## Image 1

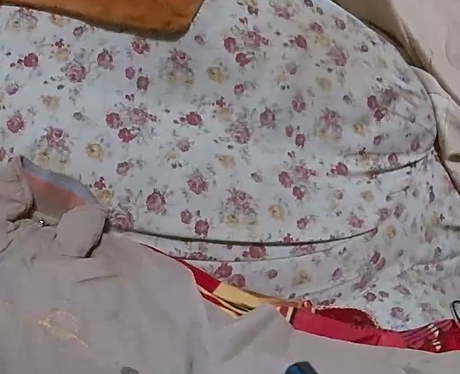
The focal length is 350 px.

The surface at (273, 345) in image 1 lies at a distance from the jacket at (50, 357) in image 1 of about 8.9 inches.
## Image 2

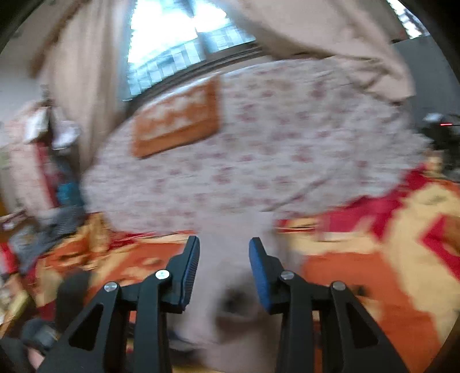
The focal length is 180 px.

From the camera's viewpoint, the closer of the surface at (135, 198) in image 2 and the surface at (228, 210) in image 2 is the surface at (228, 210) in image 2.
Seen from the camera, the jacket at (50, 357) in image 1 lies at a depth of 7.5 inches.
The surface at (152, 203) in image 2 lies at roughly 25.5 inches from the camera.
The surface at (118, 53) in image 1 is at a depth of 18.8 inches.
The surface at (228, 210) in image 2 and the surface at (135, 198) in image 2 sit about 16.7 inches from each other.
